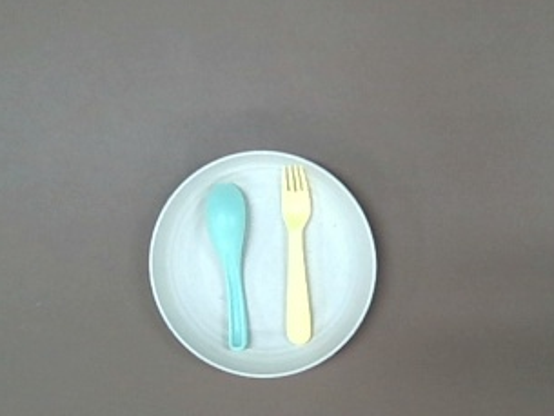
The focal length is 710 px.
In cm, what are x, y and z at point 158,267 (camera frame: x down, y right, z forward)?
(5.4, -10.4, 64.0)

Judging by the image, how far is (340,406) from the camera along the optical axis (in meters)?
0.635

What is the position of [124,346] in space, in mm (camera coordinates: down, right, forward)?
(127, -138, 658)

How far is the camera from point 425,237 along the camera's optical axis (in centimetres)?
62.2

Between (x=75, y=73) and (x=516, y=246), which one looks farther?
(x=75, y=73)

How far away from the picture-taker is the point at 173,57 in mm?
646

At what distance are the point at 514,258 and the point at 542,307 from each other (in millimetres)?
51

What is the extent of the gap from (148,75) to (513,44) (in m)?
0.327

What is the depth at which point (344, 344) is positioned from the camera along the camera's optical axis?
0.614m

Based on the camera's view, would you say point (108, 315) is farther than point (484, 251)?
Yes

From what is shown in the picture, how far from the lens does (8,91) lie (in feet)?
2.182

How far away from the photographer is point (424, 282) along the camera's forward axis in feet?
2.044

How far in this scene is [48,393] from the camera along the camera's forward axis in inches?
26.28

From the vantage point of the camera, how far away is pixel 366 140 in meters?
0.627

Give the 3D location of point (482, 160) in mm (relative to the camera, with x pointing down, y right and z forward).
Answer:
(-42, 183, 614)

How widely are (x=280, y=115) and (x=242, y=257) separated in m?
0.132

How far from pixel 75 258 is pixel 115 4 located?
0.763ft

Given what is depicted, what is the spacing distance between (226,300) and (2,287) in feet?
0.680

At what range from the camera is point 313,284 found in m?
0.632

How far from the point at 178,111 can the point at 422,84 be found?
0.219 m
